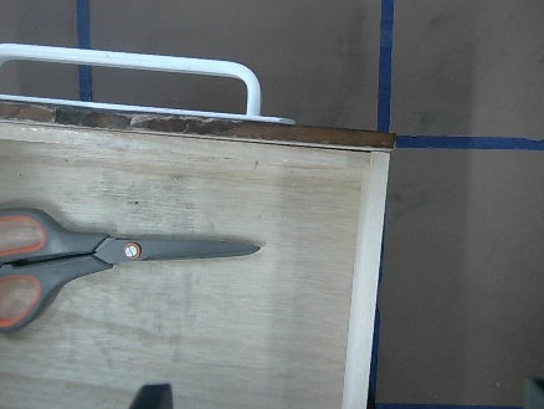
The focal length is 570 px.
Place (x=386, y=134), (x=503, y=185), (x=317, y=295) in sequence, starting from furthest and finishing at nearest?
(x=503, y=185) > (x=317, y=295) > (x=386, y=134)

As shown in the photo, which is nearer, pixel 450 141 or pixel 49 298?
pixel 49 298

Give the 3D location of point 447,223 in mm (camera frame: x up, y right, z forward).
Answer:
(-16, 148, 479)

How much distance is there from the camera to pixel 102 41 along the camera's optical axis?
47.0 cm

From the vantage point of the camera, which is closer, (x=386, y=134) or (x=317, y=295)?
(x=386, y=134)

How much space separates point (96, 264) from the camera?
37.4 centimetres

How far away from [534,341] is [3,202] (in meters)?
0.435

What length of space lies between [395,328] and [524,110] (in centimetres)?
21.5

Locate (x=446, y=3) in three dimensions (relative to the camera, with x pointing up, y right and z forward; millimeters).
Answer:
(160, 138, 441)

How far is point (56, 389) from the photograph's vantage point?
0.397 metres

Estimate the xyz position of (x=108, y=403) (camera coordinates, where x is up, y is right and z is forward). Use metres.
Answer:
(-0.132, -0.108, 0.395)

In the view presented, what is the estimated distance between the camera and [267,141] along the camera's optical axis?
0.305 metres

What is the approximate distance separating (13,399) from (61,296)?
8.0 centimetres

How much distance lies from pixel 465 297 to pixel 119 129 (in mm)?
327

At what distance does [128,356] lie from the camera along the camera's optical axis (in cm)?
39.0

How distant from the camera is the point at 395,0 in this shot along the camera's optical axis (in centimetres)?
44.4

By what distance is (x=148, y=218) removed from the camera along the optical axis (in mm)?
377

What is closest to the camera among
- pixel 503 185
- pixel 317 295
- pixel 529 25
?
pixel 317 295

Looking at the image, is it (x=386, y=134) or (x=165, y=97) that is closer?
(x=386, y=134)

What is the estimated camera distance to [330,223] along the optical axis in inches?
14.53

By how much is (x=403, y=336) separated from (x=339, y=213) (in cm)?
18.8

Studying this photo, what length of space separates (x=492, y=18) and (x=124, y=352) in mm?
369

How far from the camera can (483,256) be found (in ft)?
1.583
